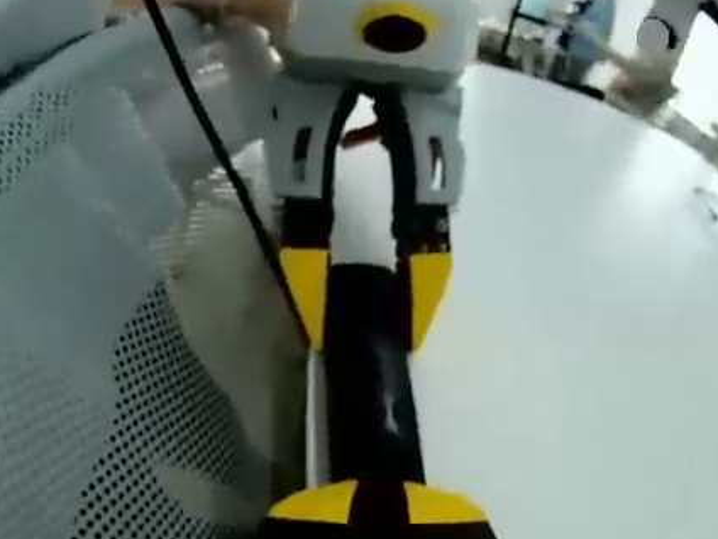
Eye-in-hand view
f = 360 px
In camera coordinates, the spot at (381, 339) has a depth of 0.157 m.
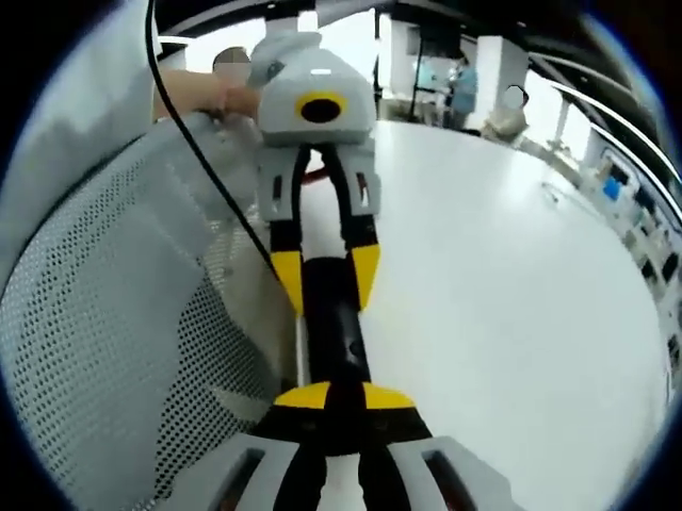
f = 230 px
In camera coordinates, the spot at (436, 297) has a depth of 0.182 m.
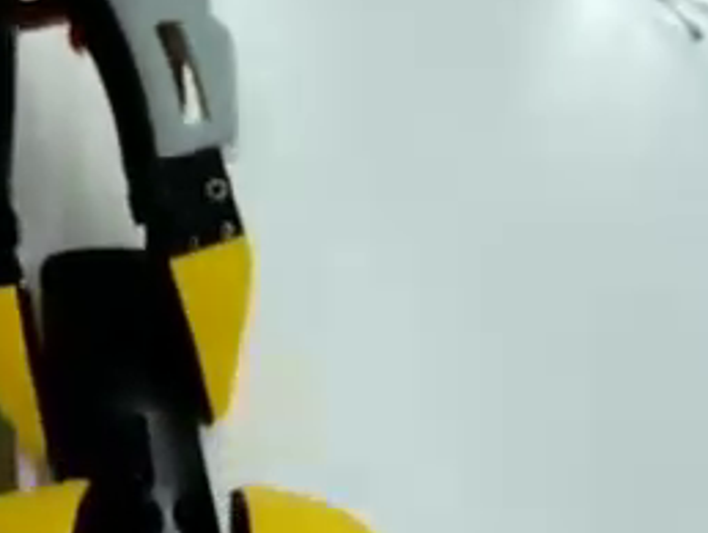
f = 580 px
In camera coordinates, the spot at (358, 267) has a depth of 0.198 m.
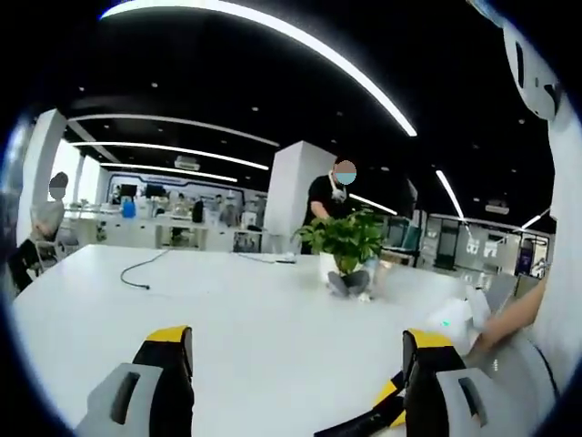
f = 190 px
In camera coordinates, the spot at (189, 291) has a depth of 0.480 m.
